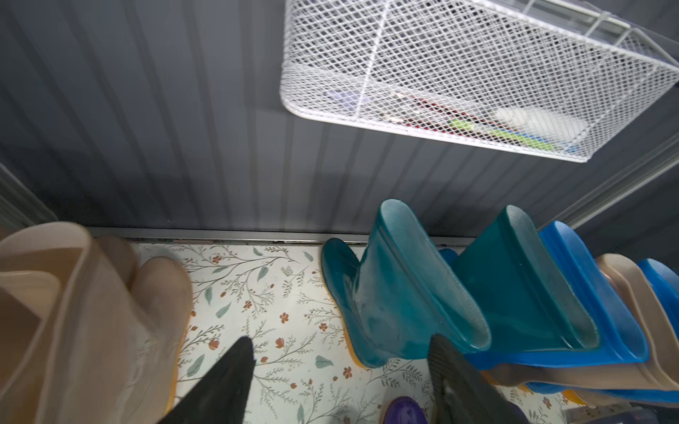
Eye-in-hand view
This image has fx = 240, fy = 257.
1. If the picture loses rows of pixels from its bottom, does the teal boot at pixel x=401, y=298 outlast the purple boot at pixel x=406, y=405?
yes
2. To place a caption next to the teal boot at pixel x=401, y=298 outside the gap between the teal boot at pixel x=401, y=298 and the gripper, should it sit to the right or left of the teal boot at pixel x=401, y=298?
right
